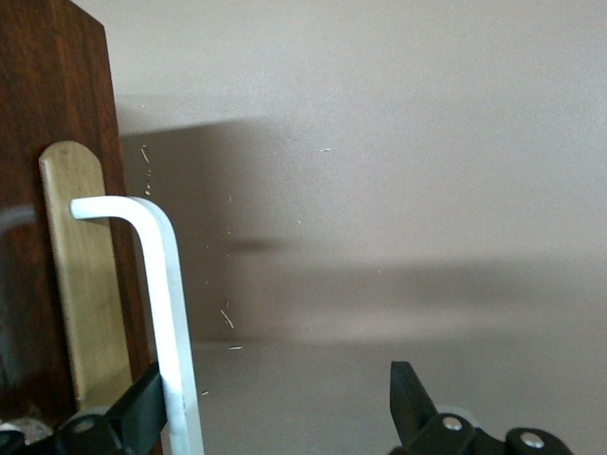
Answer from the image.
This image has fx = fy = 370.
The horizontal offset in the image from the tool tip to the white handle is 0.046 m to the left.
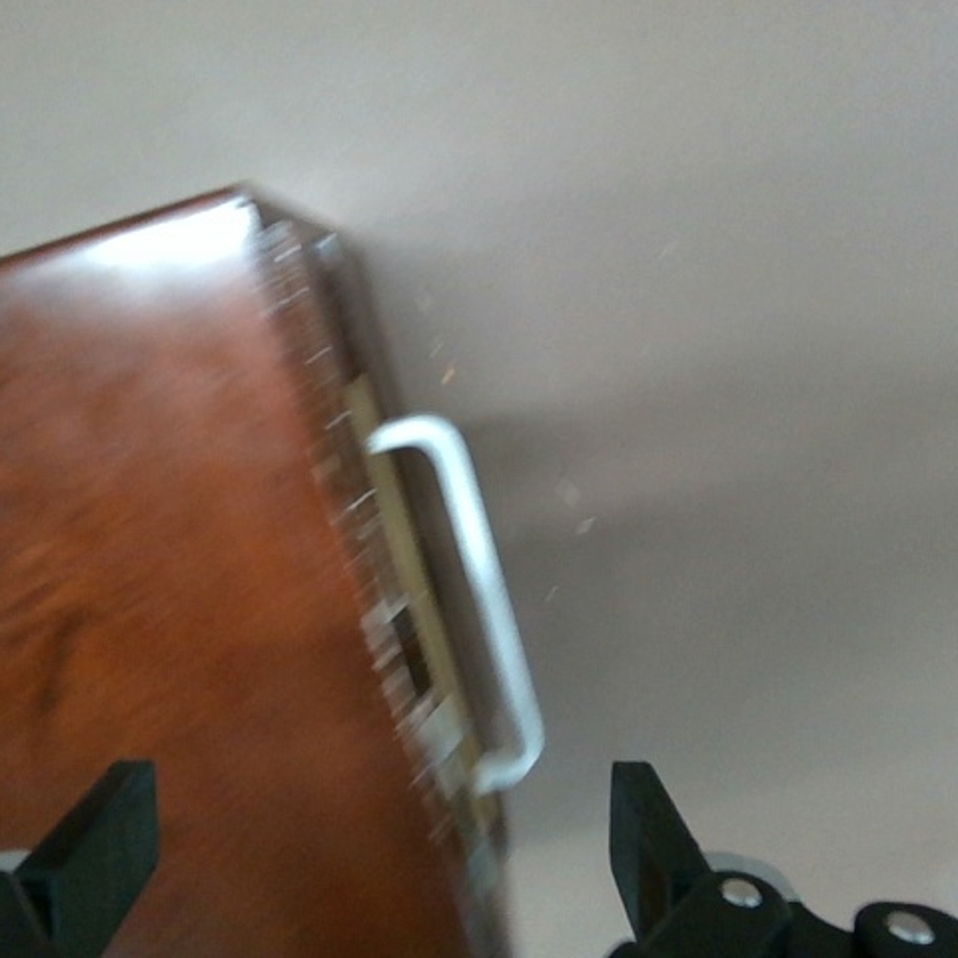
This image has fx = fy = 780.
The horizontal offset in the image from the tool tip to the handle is 0.009 m to the right.
